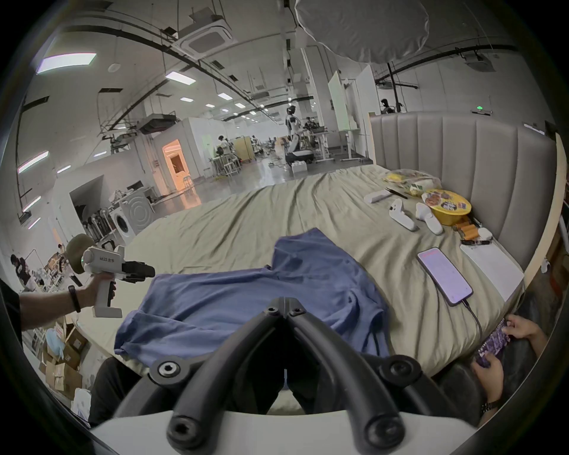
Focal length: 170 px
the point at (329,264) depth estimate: 0.38 m
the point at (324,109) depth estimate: 4.63 m
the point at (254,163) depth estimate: 6.29 m
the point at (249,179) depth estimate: 4.24 m
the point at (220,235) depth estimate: 0.65 m
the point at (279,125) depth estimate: 6.45 m
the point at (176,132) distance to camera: 5.50 m
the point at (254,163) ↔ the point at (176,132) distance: 3.89 m
